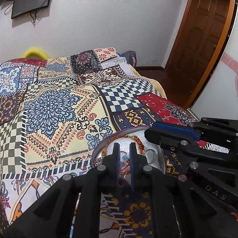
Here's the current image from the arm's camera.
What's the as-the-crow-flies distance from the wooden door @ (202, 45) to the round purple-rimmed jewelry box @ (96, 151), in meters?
Straight line: 1.885m.
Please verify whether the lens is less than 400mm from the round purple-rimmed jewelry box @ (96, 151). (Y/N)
Y
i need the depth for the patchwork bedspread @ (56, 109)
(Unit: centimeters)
I'd say 19.6cm.
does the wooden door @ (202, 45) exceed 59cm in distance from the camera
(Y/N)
Y
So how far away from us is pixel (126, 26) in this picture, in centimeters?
Around 104.6cm.
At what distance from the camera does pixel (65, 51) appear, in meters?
Roughly 0.963m from the viewpoint.
